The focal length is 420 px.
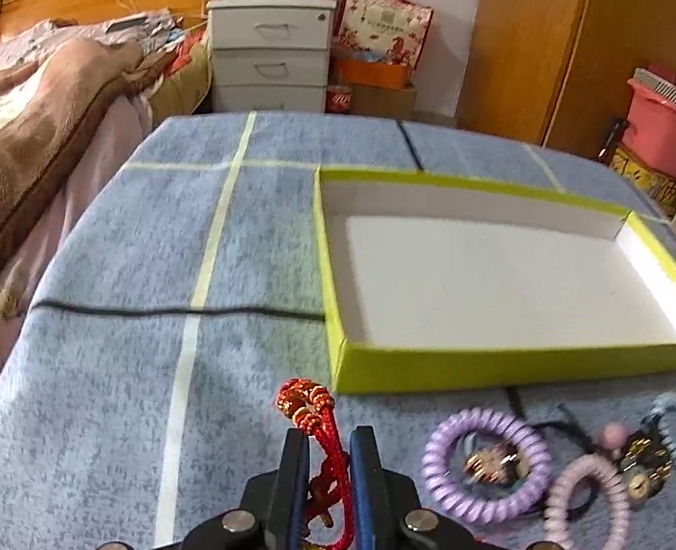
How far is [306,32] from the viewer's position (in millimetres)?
1144

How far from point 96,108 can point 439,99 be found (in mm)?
1551

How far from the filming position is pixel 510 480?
0.14 meters

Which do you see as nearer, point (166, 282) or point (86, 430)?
point (86, 430)

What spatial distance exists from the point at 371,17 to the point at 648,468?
64.83 inches

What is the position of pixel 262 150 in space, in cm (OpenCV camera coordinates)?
(-6.5, -11.1, 35.1)

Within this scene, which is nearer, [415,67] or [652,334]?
[652,334]

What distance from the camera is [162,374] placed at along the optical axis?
6.69 inches

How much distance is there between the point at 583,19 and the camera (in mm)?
794

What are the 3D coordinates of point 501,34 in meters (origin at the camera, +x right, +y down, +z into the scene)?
(0.586, -0.892, 1.240)

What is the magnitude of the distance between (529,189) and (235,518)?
29.8cm

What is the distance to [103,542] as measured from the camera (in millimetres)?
111

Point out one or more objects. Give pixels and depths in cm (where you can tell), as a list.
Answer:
- pink coil tie [585, 507]
- empty yellow-green box [529, 364]: 17.2 cm
- red braided cord bracelet [315, 428]
- purple coil hair tie [484, 463]

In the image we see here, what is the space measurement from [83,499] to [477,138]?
0.47m

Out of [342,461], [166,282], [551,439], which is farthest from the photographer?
[166,282]

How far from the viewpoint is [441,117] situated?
1.81 metres

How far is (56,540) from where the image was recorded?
105 millimetres

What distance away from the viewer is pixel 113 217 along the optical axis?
258mm
